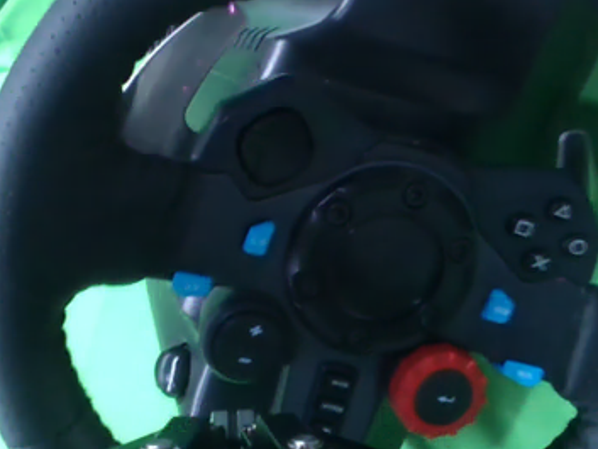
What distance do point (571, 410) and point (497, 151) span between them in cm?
14.0

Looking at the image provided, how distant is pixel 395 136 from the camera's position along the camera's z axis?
10.58 inches

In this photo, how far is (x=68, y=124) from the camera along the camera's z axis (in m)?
0.213

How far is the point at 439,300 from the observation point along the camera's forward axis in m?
0.280

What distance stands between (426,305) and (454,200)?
39 mm

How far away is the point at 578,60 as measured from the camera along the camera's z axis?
370 mm

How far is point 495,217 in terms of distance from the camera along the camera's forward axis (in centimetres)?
27.8

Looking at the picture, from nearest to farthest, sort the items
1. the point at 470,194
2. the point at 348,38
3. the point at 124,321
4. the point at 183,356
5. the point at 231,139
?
the point at 231,139 → the point at 470,194 → the point at 348,38 → the point at 183,356 → the point at 124,321

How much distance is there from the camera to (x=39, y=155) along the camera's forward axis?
8.33 inches

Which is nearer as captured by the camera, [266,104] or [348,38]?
[266,104]

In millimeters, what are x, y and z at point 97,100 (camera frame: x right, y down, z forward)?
(-57, -35, 215)

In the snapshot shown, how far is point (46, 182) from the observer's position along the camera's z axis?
8.45 inches

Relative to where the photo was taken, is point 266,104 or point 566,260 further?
point 566,260

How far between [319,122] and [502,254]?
0.084 m

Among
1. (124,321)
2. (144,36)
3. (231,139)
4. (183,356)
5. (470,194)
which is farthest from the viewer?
(124,321)

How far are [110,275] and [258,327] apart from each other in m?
0.055

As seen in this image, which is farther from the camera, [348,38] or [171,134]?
[348,38]

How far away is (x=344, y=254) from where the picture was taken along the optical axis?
0.266m

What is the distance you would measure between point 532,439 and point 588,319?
13.5 centimetres

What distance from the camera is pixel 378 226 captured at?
267 mm

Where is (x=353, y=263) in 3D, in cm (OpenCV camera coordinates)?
(1.9, 1.4, 26.8)

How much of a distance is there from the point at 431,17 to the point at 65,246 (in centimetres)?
17.6

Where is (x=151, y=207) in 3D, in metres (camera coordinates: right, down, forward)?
(-0.046, -0.005, 0.236)
